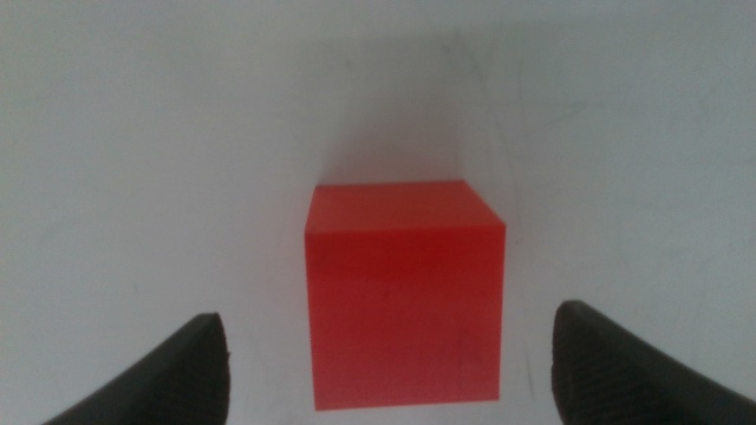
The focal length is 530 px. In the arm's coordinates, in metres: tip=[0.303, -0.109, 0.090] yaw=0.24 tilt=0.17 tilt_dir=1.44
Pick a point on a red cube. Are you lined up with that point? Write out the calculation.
Red cube: at (402, 296)
Where the gripper would land: (395, 322)
Offset right in the image ≈ 0.002 m
Offset up in the image ≈ 0.007 m
Image right, in the arm's axes = (cos(yaw), sin(yaw)) = (cos(0.24), sin(0.24)) = (0.971, 0.238)
Image up, in the arm's axes = (-sin(yaw), cos(yaw)) = (-0.238, 0.971)
Move = offset right · image right + offset up · image up = 0.002 · (0.971, 0.238) + 0.007 · (-0.238, 0.971) = (0.000, 0.007) m
New position = tip + move = (0.303, -0.109) + (0.000, 0.007) = (0.303, -0.102) m
Distance to move = √(0.000² + 0.007²) = 0.007 m
Lined up (within 0.02 m)? 0.007 < 0.02, so yes
